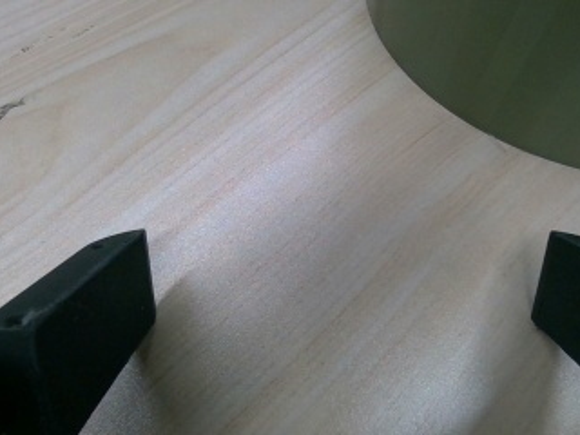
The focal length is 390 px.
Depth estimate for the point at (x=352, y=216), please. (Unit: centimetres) 10.9
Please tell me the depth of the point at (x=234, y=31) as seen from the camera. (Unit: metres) 0.145
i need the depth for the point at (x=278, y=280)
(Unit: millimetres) 102
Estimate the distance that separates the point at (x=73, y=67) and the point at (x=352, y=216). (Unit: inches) 4.3
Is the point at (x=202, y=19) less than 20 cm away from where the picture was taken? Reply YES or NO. YES.
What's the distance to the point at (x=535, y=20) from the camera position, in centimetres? 8.8
